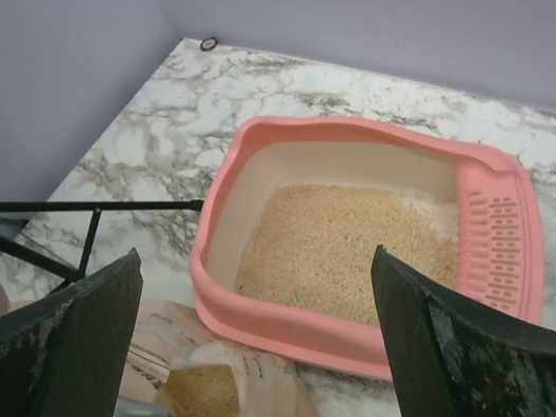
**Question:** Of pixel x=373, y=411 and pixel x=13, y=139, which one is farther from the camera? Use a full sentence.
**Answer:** Measured from the camera, the farther of pixel x=13, y=139 and pixel x=373, y=411 is pixel x=13, y=139.

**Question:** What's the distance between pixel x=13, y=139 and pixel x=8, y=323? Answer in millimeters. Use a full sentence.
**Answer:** The distance of pixel x=13, y=139 from pixel x=8, y=323 is about 745 mm.

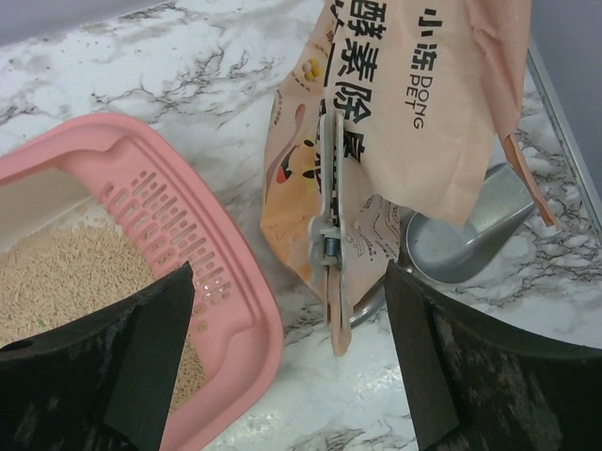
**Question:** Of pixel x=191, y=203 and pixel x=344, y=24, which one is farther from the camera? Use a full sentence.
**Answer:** Measured from the camera, the farther of pixel x=344, y=24 and pixel x=191, y=203 is pixel x=191, y=203.

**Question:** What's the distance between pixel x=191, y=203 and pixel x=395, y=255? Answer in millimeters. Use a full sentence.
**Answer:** The distance of pixel x=191, y=203 from pixel x=395, y=255 is about 167 mm.

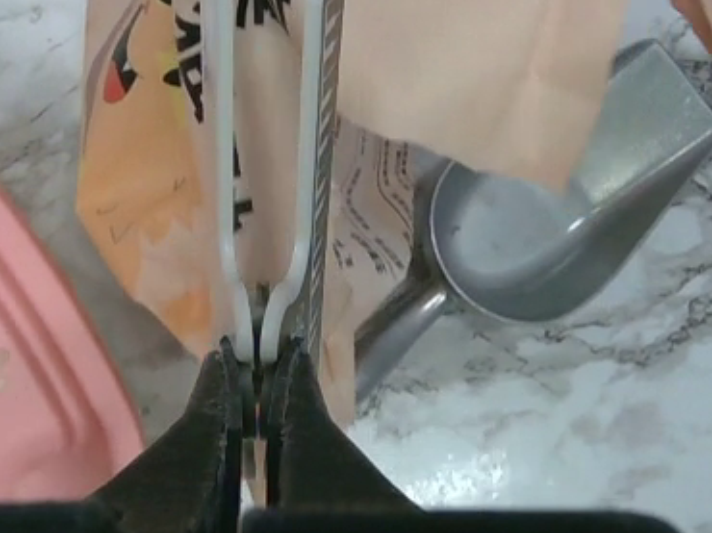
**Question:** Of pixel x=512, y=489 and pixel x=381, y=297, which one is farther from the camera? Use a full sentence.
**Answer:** Measured from the camera, the farther of pixel x=381, y=297 and pixel x=512, y=489 is pixel x=512, y=489.

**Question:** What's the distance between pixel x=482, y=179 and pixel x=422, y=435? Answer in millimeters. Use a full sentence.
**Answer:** The distance of pixel x=482, y=179 from pixel x=422, y=435 is about 118 mm.

